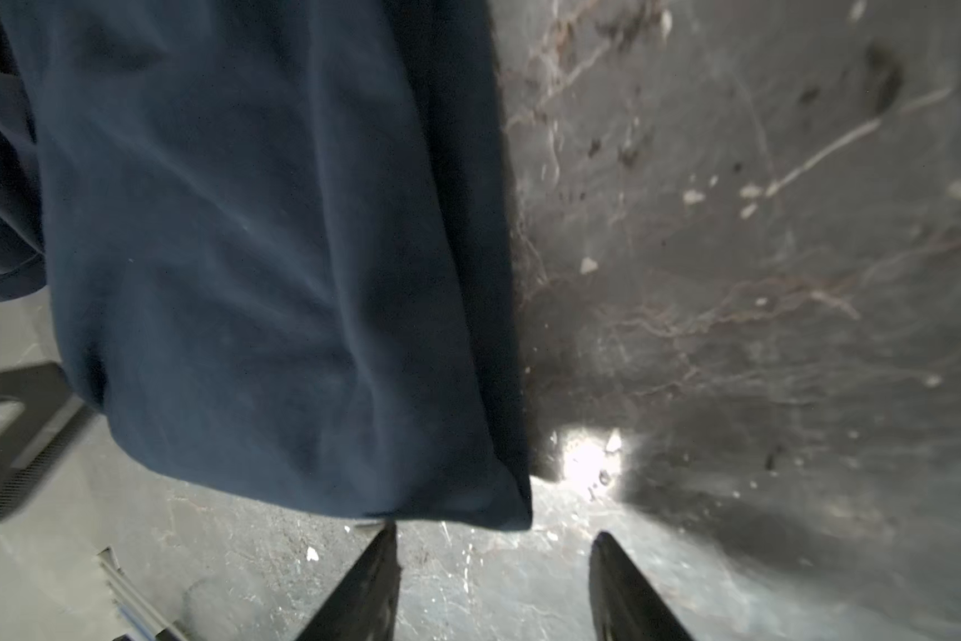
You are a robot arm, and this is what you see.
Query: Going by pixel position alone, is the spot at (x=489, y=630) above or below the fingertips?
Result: below
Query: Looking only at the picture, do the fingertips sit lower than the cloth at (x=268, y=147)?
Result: yes
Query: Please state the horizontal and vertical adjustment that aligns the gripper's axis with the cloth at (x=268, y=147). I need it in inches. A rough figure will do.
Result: left by 2 / up by 3
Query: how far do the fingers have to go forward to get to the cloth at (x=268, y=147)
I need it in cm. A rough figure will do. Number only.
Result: 5
